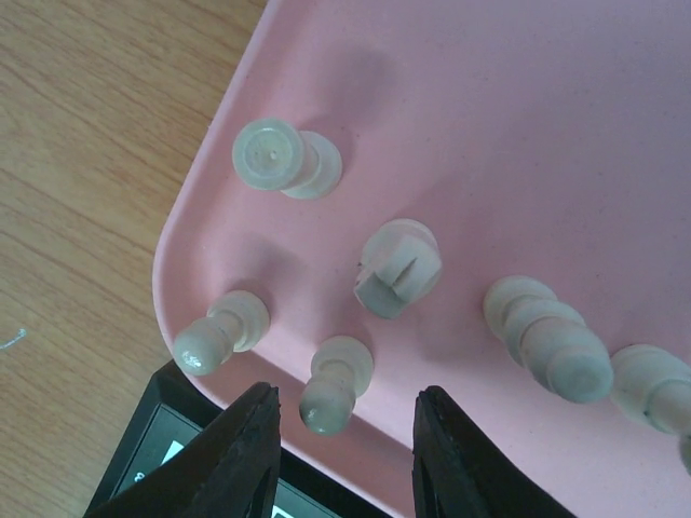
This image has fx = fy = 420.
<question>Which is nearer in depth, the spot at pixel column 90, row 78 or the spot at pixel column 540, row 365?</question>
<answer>the spot at pixel column 540, row 365</answer>
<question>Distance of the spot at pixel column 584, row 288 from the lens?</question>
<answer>about 10.0 centimetres</answer>
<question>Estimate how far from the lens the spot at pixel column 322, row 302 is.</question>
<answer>about 11.2 centimetres</answer>
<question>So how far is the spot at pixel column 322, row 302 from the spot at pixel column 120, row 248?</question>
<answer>about 6.3 centimetres</answer>
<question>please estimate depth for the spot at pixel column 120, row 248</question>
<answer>about 12.3 centimetres</answer>
